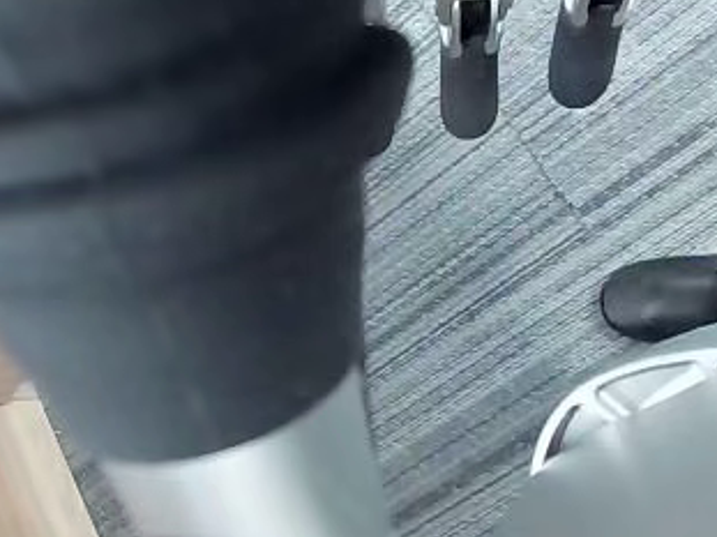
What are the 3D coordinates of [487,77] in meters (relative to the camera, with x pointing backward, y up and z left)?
(-0.202, 0.055, -0.037)

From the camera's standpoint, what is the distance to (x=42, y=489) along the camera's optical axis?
72.0 cm

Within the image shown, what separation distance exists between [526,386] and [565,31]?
0.45 metres

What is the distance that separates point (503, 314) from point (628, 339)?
0.10 metres

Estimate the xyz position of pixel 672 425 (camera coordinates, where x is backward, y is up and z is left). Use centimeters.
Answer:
(-11.3, -2.5, -5.1)

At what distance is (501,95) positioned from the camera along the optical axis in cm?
62.4

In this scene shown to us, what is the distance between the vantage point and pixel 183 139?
0.05m

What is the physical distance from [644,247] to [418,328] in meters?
0.20

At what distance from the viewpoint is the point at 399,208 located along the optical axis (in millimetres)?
648

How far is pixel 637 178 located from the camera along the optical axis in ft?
1.89

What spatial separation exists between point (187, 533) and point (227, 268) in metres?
0.03

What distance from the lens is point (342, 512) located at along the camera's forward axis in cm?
6.5

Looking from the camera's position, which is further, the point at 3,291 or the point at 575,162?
the point at 575,162

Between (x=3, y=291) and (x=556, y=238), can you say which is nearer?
(x=3, y=291)

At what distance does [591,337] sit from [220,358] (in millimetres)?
562

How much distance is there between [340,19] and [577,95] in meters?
0.16

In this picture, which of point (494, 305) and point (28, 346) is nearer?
point (28, 346)

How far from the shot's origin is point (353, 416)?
0.07 metres

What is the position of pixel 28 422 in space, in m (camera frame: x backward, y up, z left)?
(-0.756, -0.169, 0.362)

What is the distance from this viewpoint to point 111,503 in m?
0.74

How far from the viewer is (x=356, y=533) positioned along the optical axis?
0.220ft
